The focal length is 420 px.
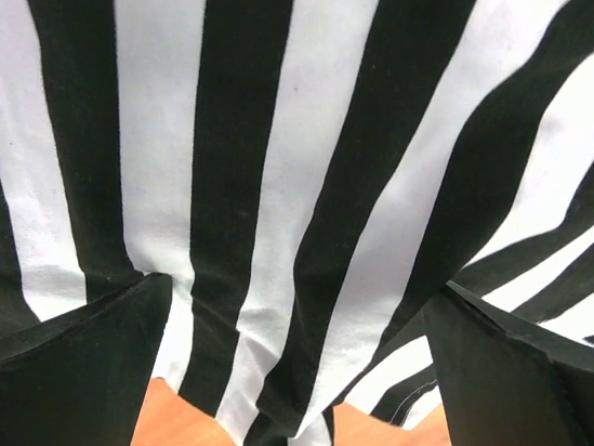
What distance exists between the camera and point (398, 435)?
25.3 cm

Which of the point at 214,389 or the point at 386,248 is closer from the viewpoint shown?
the point at 386,248

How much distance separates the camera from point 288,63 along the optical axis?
95 mm

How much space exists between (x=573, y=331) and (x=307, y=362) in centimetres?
10.9

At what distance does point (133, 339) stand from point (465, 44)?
0.377 ft

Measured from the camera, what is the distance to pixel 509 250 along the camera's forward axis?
130 mm

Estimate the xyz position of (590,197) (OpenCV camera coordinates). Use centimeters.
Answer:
(8.5, -0.7, 11.8)

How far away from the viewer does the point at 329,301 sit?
0.433ft

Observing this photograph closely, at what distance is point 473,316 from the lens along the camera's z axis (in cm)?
10.0

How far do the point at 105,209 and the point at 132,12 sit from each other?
2.21 inches

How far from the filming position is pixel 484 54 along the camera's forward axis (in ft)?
0.305

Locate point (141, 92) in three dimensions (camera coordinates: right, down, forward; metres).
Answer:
(-0.037, -0.031, 0.101)

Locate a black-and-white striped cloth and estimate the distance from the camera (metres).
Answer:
(295, 189), 0.115 metres

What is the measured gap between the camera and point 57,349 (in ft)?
0.284

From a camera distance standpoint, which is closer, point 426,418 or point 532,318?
point 532,318

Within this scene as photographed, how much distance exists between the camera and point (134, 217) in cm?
12.4

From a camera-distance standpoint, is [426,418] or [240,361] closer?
[240,361]

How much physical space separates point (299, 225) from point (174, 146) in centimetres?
4.0
